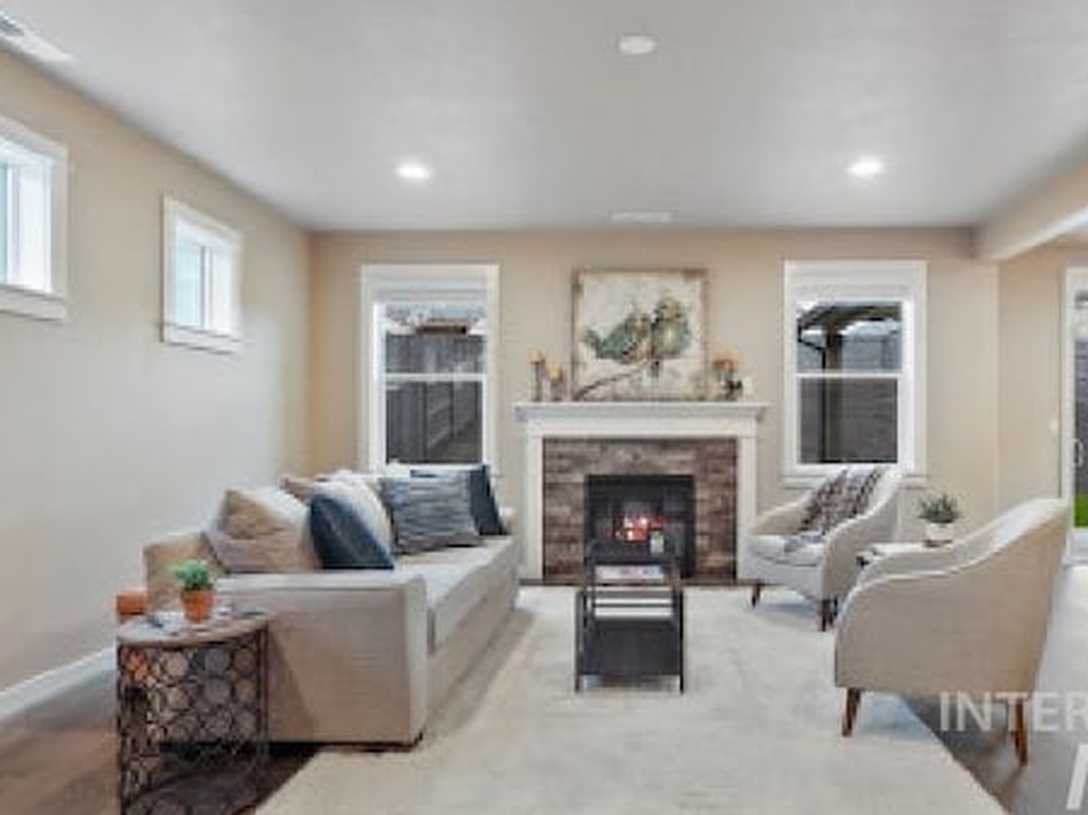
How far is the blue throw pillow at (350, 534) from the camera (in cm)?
338.5
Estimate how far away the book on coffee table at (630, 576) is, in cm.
410.9
